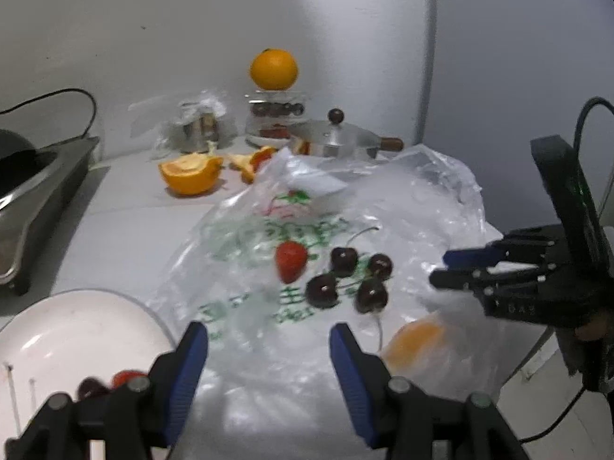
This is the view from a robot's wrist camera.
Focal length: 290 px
Which way, left or right, would the peeled orange segment at column 193, row 174 travel in the picture if someone kicked it straight away from the strawberry at column 290, row 254?
left

In a left-right flipped copy of this picture, which side would the peeled orange segment at column 193, row 174 be on relative to the strawberry at column 290, row 254, right or left?
right

Imagine arms parked at each side of the frame. Which arm, left or right, would need to stretch more to reach the white plate at column 71, row 336?
right

If the length of the peeled orange segment at column 193, row 174 is found by multiplying the length of the strawberry at column 290, row 254 by some factor, would a factor bigger than 1 be wrong?
no

